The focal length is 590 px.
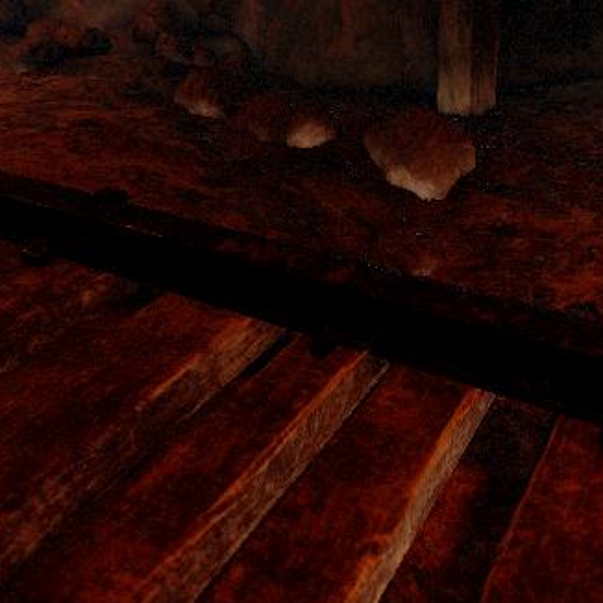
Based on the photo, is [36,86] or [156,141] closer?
[156,141]

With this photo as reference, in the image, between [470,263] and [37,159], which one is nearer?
[470,263]

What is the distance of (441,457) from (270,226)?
1.15 meters

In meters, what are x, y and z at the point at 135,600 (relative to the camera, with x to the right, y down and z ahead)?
(-0.17, 0.33, 0.67)

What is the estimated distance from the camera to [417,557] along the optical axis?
0.84m

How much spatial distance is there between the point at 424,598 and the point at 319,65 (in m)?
3.02

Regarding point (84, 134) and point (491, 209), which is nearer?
point (491, 209)

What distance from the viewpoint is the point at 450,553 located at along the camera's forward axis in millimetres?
828

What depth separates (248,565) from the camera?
67 cm

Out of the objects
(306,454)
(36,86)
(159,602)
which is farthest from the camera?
(36,86)

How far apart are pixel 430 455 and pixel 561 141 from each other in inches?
74.1

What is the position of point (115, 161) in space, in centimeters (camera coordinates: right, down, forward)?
(-51, -39, 190)

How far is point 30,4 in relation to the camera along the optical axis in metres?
4.53

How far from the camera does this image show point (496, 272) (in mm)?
1484

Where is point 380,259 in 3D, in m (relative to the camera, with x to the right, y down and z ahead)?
(0.21, -0.10, 1.52)

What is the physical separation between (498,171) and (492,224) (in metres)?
0.41

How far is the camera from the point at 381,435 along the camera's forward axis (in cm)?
81

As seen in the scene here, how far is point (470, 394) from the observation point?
2.83ft

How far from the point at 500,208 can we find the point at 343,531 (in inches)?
56.4

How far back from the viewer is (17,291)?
4.14 ft

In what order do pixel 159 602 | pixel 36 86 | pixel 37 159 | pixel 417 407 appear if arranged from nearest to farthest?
pixel 159 602 < pixel 417 407 < pixel 37 159 < pixel 36 86

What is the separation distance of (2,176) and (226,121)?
3.48 feet

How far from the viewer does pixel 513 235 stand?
1672 millimetres
